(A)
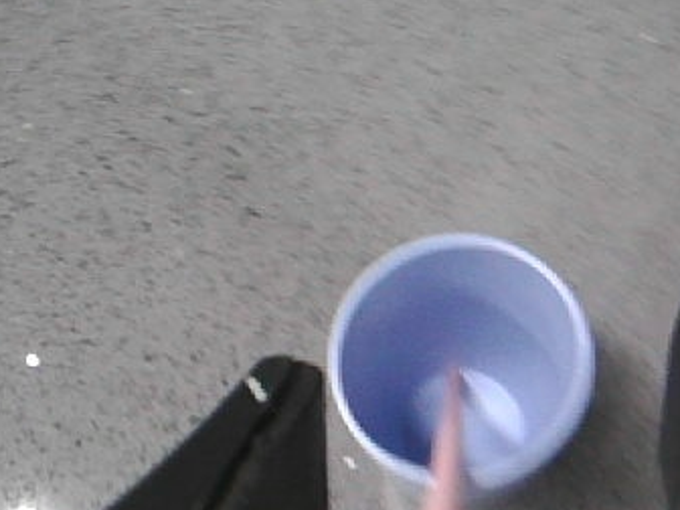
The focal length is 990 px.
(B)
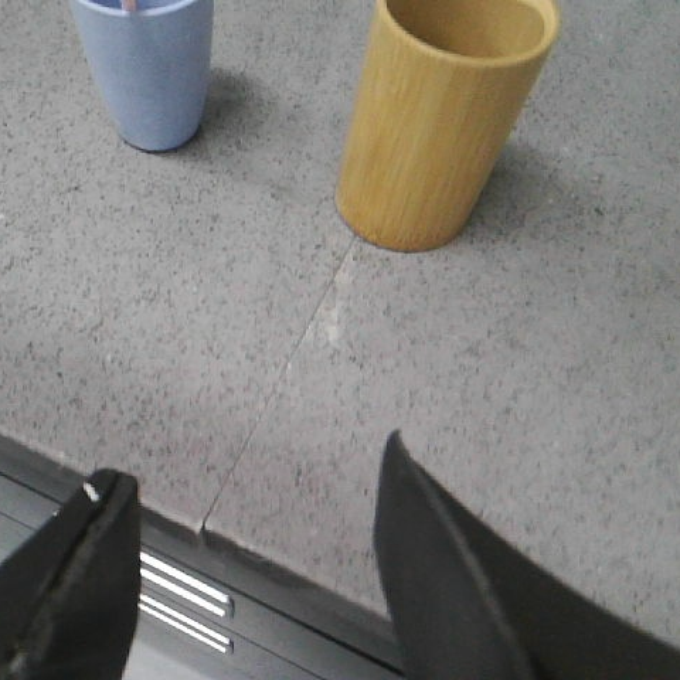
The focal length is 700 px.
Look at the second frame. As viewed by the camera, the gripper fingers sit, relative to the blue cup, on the right.
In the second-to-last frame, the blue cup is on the right.
